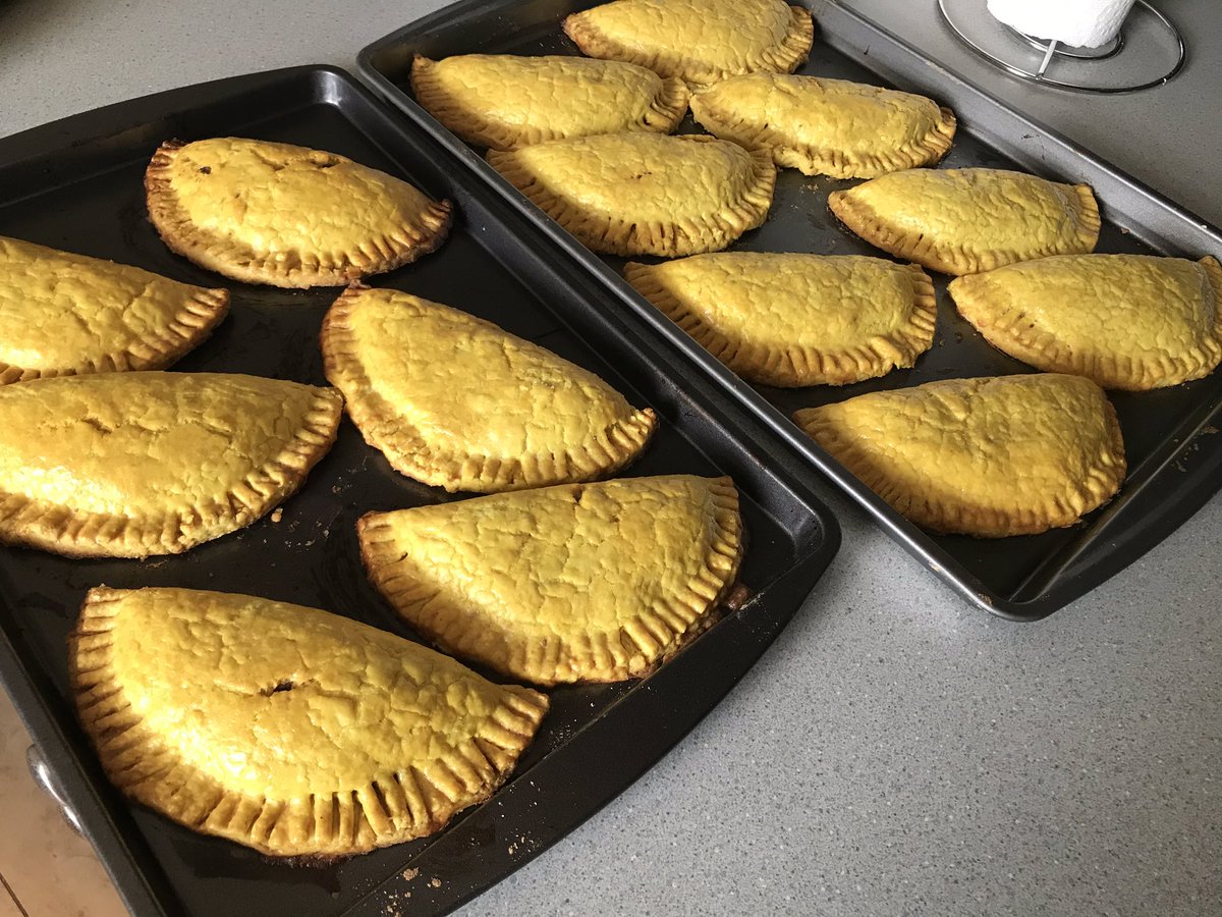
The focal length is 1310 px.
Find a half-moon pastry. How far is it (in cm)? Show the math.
Position in the image: (288, 719)
Endpoints: (68, 675), (512, 766)
Span in pixels = √((512 − 68)² + (766 − 675)²) = 453 px
Physical span ≈ 14.5 cm
Distance = focal length × physical span ÷ span in pixels = 1310 × 14.5 ÷ 453 = 41.9 cm
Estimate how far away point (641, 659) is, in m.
0.45
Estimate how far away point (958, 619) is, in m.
0.49
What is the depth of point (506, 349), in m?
0.53
